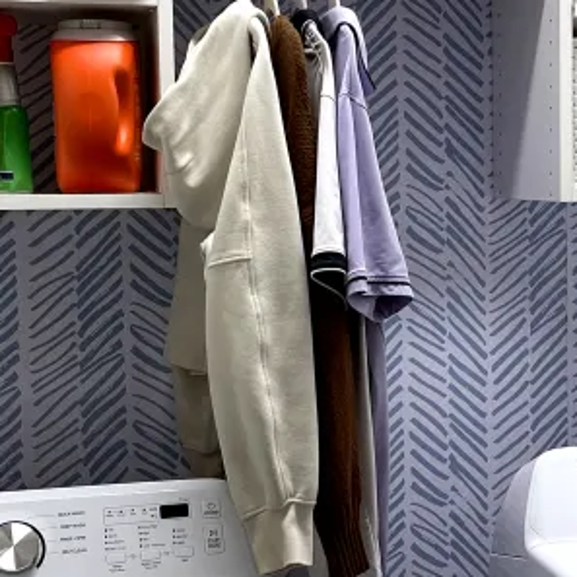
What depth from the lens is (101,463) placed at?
2.28 m

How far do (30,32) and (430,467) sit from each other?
1026 mm

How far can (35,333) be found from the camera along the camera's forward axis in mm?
2241

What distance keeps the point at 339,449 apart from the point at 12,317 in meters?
0.67

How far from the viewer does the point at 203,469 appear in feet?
6.97

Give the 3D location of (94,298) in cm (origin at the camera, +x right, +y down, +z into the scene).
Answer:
(-33, 2, 225)

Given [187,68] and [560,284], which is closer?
[187,68]

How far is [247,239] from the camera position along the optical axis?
70.8 inches

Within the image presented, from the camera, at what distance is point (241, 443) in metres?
1.83

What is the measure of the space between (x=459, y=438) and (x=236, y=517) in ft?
1.87

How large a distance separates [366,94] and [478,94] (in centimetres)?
41

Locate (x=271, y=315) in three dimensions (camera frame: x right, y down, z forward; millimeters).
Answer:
(-23, 37, 1800)

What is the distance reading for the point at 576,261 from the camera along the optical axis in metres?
2.41

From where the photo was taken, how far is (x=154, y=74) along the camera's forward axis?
1.96 metres

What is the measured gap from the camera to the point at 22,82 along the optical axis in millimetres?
2161

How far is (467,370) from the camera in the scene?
93.9 inches

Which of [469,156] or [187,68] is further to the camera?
[469,156]

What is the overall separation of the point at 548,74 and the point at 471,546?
89 cm

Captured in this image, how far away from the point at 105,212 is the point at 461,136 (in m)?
0.64

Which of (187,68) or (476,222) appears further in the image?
(476,222)

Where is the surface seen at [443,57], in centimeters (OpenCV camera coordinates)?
(28, -41, 231)
